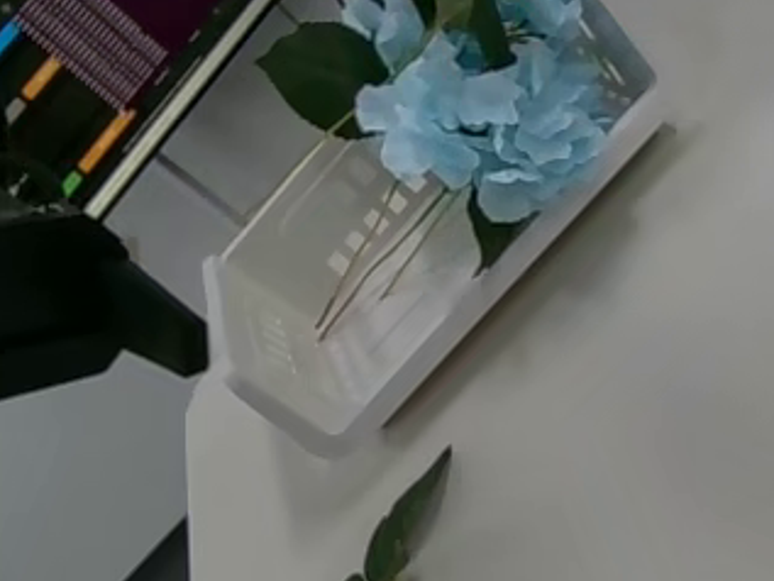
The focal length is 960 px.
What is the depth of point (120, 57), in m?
1.866
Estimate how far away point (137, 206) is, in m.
2.339
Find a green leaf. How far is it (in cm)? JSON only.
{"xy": [323, 72], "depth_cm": 68.1}
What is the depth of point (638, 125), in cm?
63.0
